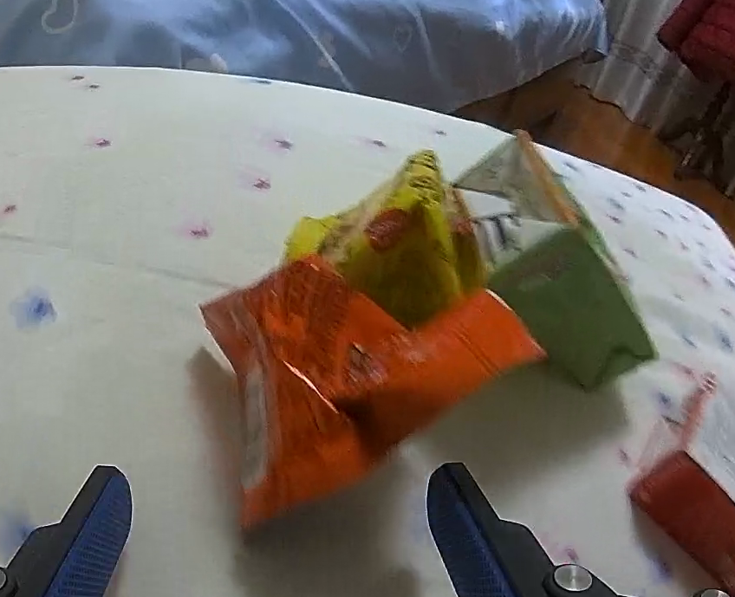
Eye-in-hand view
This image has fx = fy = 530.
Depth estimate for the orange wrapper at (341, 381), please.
11.4 centimetres.
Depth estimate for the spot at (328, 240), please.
17.3 centimetres.
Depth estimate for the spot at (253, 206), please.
21.5 centimetres.
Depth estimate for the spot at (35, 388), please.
13.4 centimetres.
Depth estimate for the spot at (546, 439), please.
17.1 centimetres.
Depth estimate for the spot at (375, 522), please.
13.6 centimetres.
